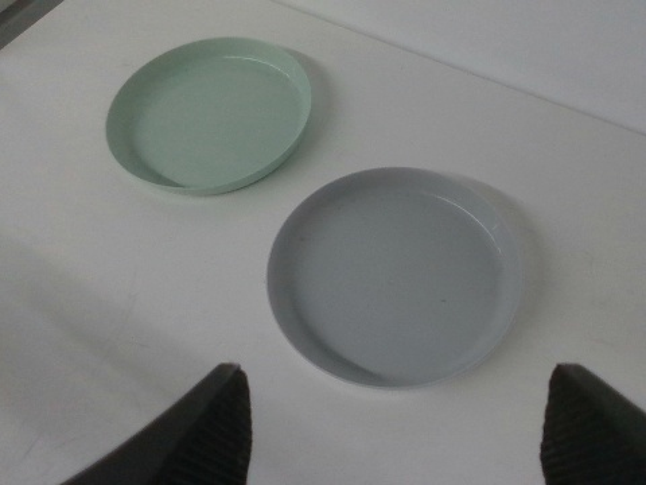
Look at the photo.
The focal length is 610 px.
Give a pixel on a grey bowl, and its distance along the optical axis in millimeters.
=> [393, 274], 448 mm
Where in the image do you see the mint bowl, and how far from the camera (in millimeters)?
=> [209, 115], 570 mm
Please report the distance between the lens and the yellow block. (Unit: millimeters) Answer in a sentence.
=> The camera can't see the yellow block from here.
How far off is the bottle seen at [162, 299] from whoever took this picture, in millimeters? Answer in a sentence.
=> I'd need a view that shows the bottle, and this one doesn't.
